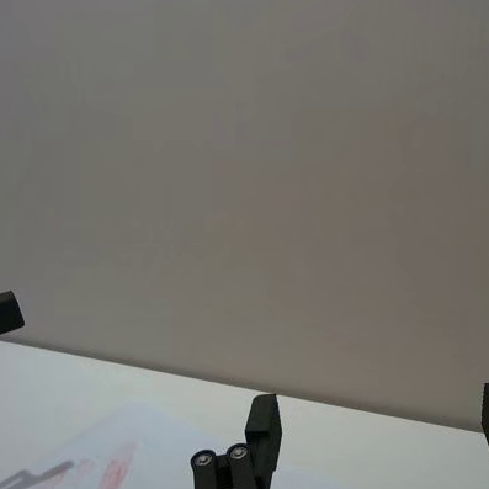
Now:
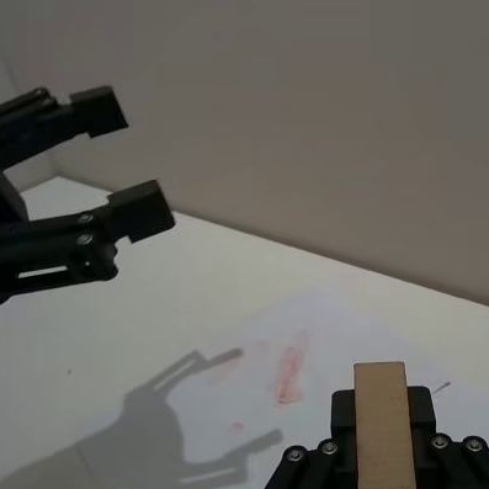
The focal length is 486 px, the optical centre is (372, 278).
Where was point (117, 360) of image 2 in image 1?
out of view
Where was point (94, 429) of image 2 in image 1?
out of view
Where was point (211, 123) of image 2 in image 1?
[53, 249]
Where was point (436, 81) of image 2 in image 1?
[249, 214]
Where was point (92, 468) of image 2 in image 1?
out of view
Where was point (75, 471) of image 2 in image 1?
out of view
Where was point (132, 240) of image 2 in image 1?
out of view
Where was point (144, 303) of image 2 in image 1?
out of view
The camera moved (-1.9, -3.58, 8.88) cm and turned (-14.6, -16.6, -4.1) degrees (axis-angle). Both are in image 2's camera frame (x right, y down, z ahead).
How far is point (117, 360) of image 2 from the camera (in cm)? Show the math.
Match in image 1: out of view, so can't triangulate
Depth by eye ≈ 37.7 cm
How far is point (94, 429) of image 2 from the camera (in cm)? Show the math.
Match in image 1: out of view, so can't triangulate
Depth by eye ≈ 33.2 cm
